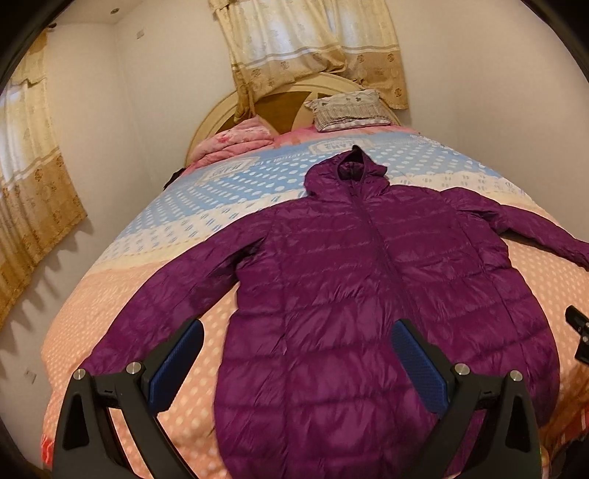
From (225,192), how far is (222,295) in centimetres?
51.7

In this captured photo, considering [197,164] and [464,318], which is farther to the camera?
[197,164]

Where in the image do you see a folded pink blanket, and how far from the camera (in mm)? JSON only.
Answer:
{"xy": [236, 142], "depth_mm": 1314}

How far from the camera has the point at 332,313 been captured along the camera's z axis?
254 millimetres

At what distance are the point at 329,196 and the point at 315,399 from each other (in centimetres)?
42.2

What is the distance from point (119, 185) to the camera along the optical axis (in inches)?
57.25

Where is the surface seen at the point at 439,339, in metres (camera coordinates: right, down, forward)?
(0.147, 0.090, 0.188)

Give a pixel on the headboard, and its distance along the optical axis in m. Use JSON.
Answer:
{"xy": [217, 111], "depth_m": 1.530}

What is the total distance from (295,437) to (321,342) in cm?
10.6

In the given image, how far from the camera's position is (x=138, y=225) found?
753 millimetres

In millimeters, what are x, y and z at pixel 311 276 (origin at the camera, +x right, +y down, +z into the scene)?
(20, 32, 311)

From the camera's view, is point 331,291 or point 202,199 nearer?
point 331,291

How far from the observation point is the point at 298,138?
1341 mm

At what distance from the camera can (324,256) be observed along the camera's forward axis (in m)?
0.340

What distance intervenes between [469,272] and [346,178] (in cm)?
41.2

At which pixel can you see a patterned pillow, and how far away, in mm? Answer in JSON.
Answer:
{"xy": [350, 109], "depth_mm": 1360}

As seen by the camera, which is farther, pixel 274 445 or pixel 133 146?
pixel 133 146

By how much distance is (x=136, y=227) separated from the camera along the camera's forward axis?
735 mm

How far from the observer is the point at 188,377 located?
0.230m

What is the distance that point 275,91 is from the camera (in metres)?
1.444

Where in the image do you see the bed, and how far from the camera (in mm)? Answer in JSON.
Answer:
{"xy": [155, 228], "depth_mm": 669}
